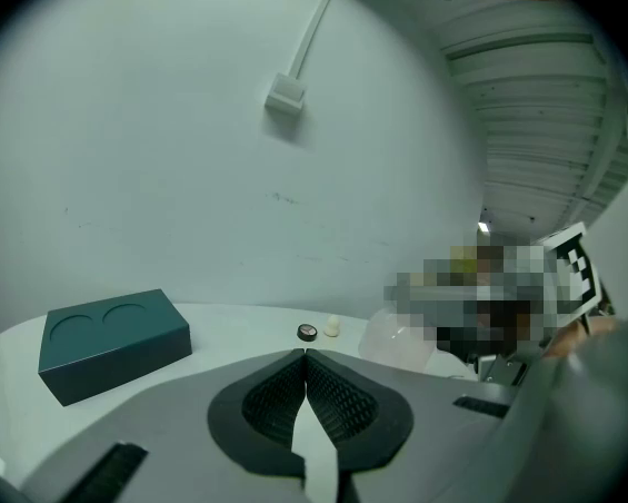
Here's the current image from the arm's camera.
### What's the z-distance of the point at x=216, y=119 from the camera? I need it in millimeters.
about 311 mm

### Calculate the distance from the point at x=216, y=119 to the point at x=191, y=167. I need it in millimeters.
about 131 mm

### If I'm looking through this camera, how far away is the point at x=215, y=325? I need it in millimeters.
about 328 mm

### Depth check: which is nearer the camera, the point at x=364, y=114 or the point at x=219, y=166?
the point at x=219, y=166

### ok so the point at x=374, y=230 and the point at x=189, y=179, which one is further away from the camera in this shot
the point at x=374, y=230

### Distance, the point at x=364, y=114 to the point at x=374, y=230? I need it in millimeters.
about 419 mm

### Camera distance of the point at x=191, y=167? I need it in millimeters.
about 315 mm

